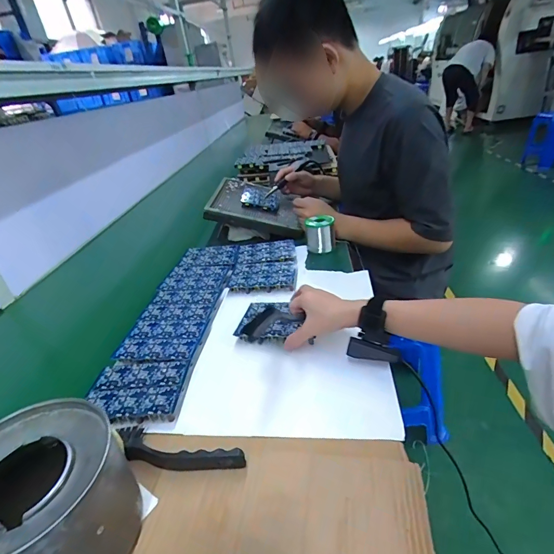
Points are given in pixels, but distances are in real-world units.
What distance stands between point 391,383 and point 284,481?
0.193 m

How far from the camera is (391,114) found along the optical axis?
2.538 ft

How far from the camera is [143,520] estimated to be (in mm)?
347

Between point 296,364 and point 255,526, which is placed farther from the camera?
point 296,364

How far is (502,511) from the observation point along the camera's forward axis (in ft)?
3.313

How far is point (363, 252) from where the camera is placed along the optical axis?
905 millimetres

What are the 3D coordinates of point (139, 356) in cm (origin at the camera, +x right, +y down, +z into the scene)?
(-21.3, 12.3, 54.6)

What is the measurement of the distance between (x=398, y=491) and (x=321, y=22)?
0.904m

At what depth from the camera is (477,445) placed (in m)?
1.180

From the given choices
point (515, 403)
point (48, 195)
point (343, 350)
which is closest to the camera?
point (343, 350)

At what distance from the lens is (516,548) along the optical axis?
3.032ft

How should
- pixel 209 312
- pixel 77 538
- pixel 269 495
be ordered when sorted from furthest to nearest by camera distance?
pixel 209 312, pixel 269 495, pixel 77 538

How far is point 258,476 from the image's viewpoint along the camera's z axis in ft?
1.203

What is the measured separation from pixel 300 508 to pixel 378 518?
0.071m

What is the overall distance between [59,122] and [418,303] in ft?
5.990

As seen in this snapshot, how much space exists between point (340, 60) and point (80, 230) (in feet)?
5.045

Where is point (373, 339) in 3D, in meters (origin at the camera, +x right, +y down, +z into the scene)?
(0.132, 0.086, 0.482)

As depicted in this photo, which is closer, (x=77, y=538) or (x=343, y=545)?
(x=77, y=538)

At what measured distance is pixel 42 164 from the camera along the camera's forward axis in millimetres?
1605

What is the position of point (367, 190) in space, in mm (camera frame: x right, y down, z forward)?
(213, -204, 831)

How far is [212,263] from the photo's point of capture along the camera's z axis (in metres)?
0.797

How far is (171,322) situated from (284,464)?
33.0 cm

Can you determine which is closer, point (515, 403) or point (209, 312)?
point (209, 312)
